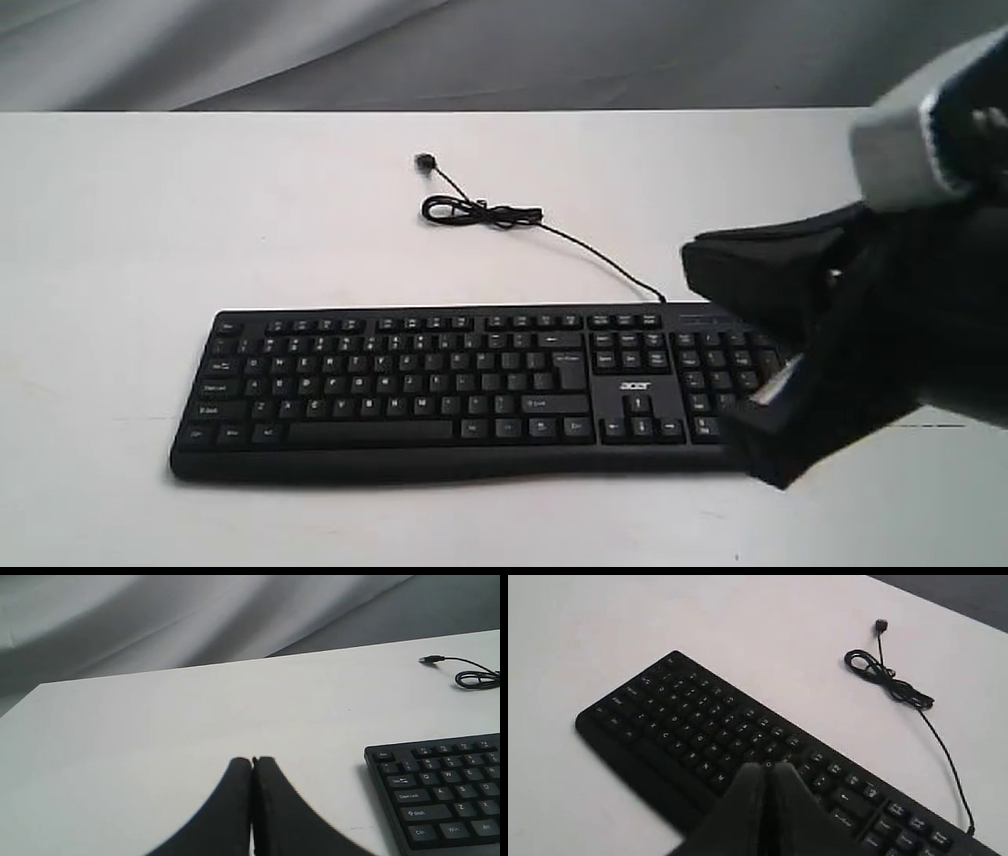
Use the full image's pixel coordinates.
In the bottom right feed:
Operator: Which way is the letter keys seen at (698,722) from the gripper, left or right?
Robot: left
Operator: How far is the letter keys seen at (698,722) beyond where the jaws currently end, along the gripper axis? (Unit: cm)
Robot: 30.6
